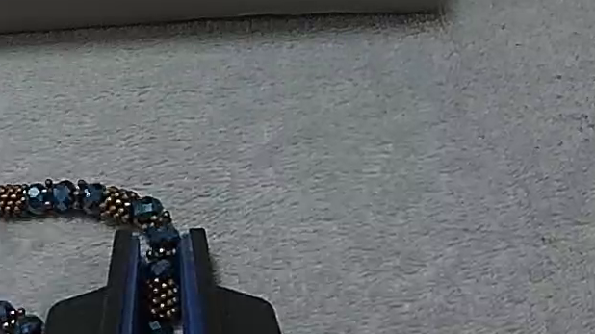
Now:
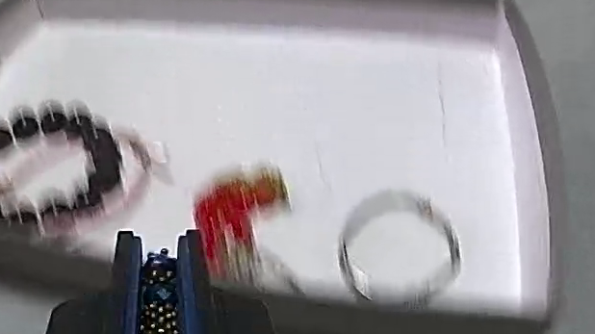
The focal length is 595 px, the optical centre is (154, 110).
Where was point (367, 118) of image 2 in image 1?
out of view
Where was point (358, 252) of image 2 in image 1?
out of view
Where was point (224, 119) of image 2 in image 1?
out of view
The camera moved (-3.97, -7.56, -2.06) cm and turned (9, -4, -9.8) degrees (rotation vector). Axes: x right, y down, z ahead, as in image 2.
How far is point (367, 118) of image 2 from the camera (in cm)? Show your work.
Same point in image 1: out of view, so can't triangulate
Depth ≈ 26.3 cm
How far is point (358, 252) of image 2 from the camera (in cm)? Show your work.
Same point in image 1: out of view, so can't triangulate
Depth ≈ 20.9 cm
